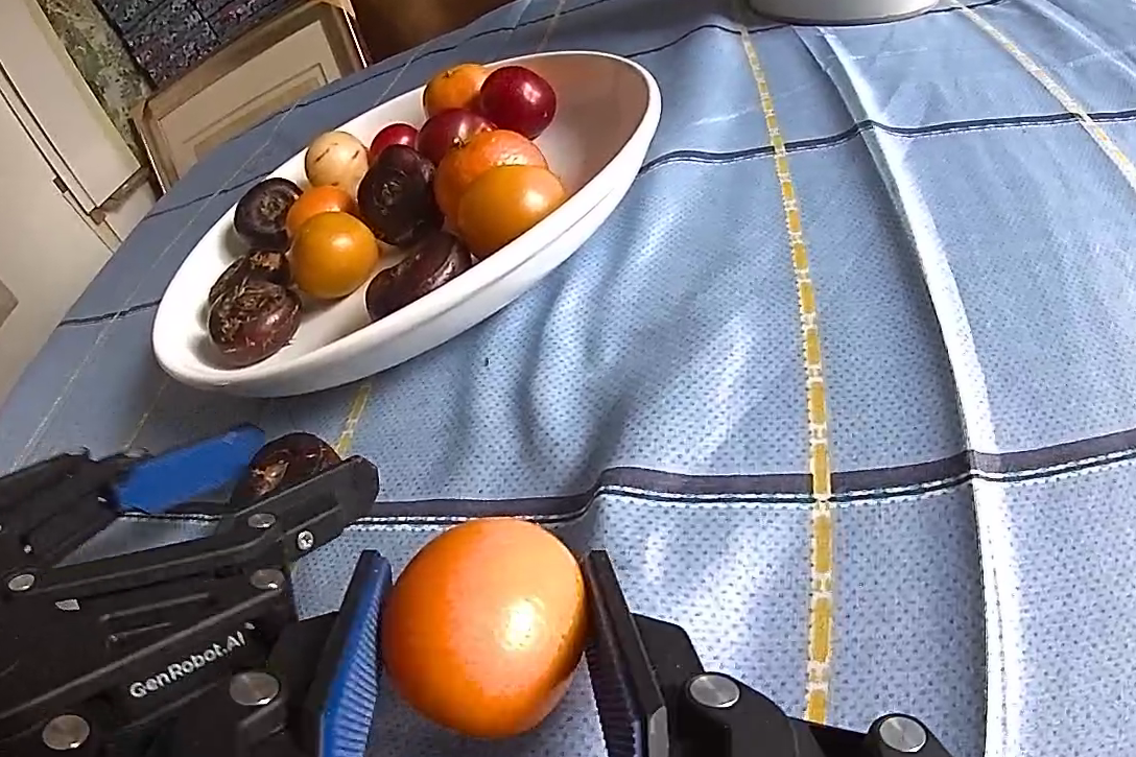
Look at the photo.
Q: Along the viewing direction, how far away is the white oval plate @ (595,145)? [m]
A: 0.270 m.
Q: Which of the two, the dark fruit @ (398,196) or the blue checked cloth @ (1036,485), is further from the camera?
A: The dark fruit.
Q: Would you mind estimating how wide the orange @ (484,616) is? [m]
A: 0.034 m.
